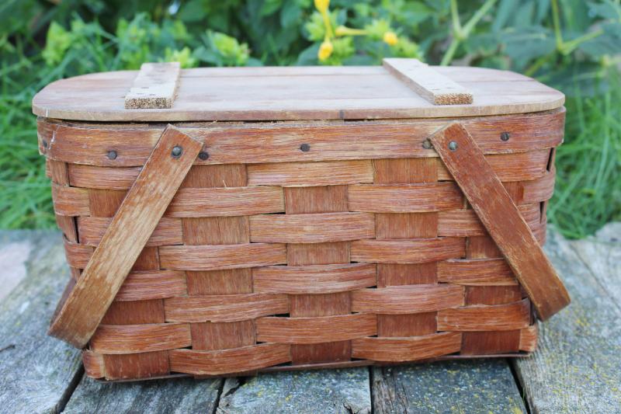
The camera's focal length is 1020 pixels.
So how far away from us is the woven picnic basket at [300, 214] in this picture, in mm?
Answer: ~819 mm
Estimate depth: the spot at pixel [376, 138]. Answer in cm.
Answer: ~80.6 cm
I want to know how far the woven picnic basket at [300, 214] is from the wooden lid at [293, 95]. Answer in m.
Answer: ~0.107 m
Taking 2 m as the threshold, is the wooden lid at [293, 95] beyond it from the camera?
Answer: No
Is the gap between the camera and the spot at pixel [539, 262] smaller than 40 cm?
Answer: No
